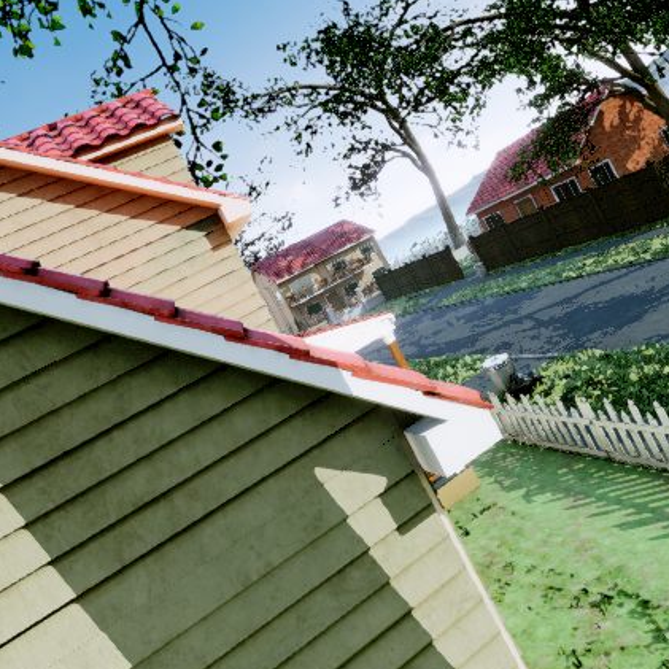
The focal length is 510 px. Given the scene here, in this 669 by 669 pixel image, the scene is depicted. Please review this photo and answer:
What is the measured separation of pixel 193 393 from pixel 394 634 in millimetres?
2050

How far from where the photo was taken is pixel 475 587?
12.3 ft

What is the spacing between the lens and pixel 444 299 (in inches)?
1294

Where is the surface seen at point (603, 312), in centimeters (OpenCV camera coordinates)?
(790, -73, 1622)

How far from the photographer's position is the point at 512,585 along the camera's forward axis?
23.0ft

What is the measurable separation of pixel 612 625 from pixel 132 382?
5.65 metres

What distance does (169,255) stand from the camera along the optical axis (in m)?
7.95

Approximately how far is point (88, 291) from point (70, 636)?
6.36ft

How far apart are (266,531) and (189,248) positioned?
5.83 meters

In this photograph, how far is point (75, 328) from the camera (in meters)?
2.93

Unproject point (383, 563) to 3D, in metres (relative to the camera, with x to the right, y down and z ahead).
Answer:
(0.30, 1.49, 3.52)

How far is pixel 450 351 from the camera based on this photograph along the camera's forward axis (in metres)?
20.3

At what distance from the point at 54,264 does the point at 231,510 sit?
5.88m

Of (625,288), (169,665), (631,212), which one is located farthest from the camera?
(631,212)

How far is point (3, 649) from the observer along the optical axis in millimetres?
2714

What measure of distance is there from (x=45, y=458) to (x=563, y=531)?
7.00m

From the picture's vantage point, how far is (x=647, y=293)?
52.3 feet

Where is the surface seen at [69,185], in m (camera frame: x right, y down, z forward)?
(-4.18, -2.35, 7.43)

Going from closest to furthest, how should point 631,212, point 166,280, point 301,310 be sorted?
point 166,280 < point 631,212 < point 301,310

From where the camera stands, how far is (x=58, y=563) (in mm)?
2833

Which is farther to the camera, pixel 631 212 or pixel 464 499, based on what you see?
pixel 631 212

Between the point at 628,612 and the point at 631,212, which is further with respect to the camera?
the point at 631,212

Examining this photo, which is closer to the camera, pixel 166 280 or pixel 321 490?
pixel 321 490
